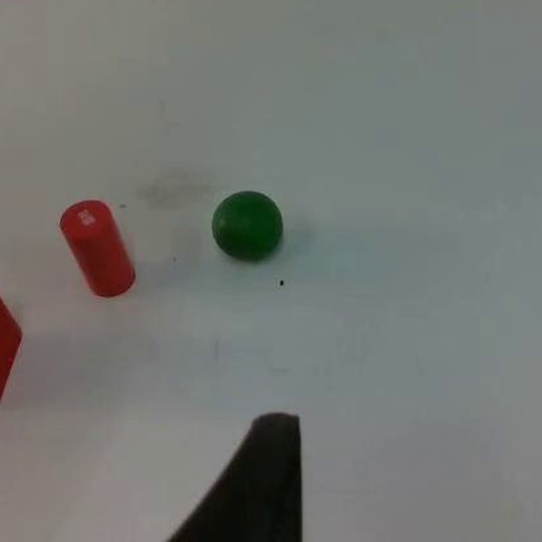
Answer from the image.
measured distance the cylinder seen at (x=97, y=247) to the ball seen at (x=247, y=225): 0.09 meters
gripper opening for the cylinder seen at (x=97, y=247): 0.03 meters
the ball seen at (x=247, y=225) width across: 0.04 meters
